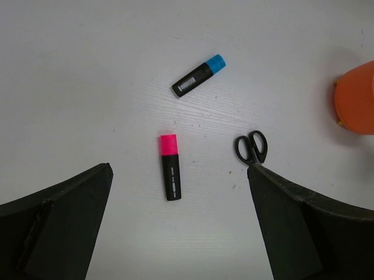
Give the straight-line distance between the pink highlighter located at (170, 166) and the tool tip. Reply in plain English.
Distance from the fingertips to the pink highlighter located at (170, 166): 21.0 centimeters.

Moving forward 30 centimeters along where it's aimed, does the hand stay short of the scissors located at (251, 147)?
nope

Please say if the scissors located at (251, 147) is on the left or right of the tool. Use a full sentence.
The scissors located at (251, 147) lie to the gripper's right.

